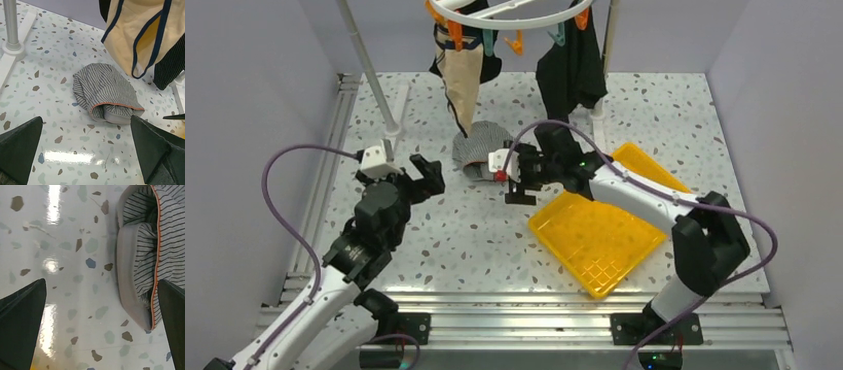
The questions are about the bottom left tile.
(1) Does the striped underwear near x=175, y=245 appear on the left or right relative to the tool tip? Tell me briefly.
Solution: Right for the striped underwear near x=175, y=245.
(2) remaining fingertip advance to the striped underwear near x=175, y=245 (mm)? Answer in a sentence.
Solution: It's 100 mm.
